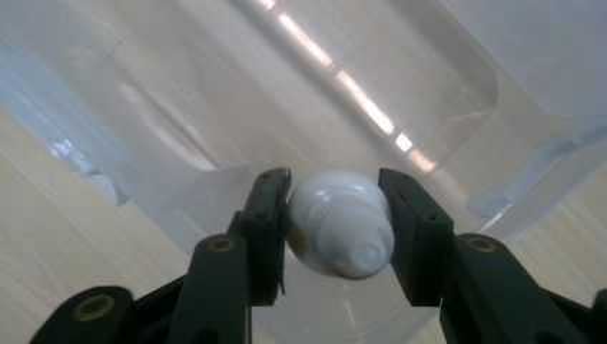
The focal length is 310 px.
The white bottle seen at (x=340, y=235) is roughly 2.6cm across.
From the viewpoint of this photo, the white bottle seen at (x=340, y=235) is 7.3cm away.
